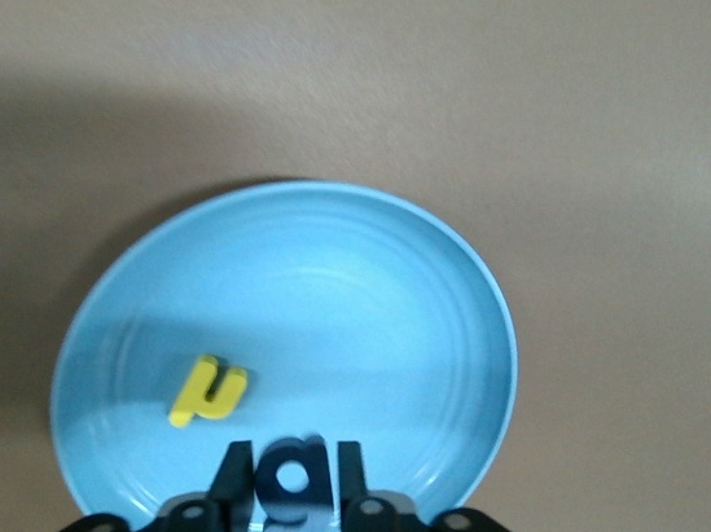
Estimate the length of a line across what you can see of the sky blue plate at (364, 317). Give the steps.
True span ≈ 18.5 cm
Edge pixels: (58, 358), (514, 346)
Apparent span = sqrt((514 - 58)^2 + (358 - 346)^2) = 456 px
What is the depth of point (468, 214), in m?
0.226
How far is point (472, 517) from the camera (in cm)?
10.9
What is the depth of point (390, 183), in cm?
21.4
